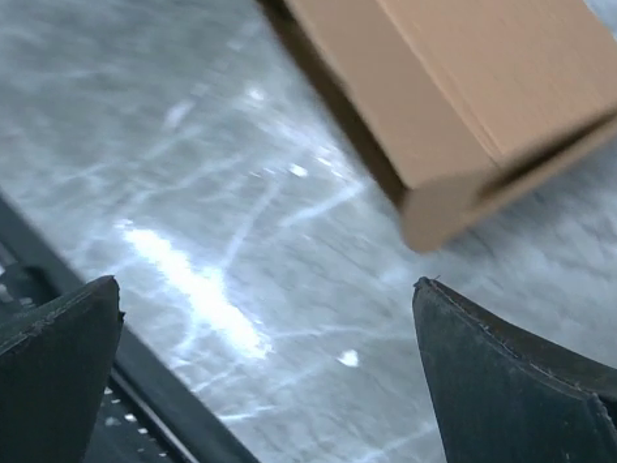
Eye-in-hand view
distance camera to the paper box at x=444, y=60 - 21.2 centimetres.
distance camera to point x=200, y=101 - 31.3 centimetres.
distance camera to point x=41, y=166 - 32.9 centimetres.
distance camera to point x=112, y=133 - 32.1 centimetres.
distance camera to point x=586, y=50 - 21.9 centimetres.
distance camera to point x=48, y=29 - 34.6 centimetres.
point x=304, y=316 distance from lens - 27.8 centimetres.
